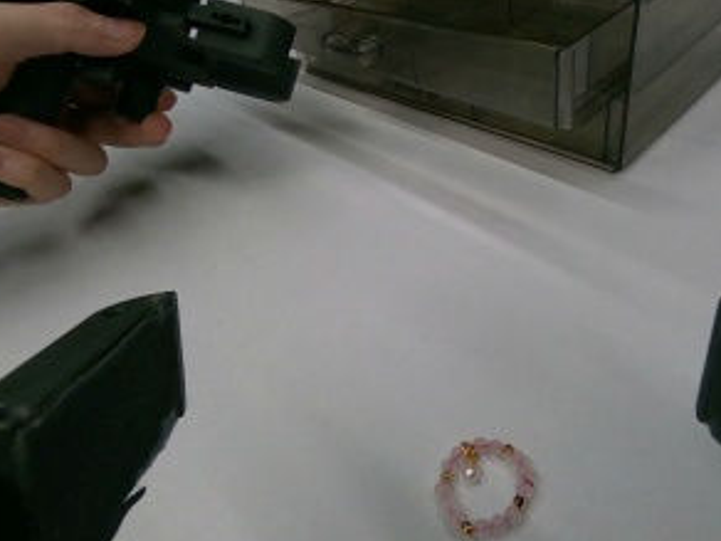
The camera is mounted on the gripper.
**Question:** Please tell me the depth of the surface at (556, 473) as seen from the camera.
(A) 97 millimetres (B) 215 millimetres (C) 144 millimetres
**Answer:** C

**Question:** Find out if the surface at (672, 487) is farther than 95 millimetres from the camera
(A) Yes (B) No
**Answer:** A

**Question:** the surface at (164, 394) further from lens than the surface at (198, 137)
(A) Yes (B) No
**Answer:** B

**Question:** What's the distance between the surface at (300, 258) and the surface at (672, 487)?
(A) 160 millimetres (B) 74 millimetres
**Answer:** A

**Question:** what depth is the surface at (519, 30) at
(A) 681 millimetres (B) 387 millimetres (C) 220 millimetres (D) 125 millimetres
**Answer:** C

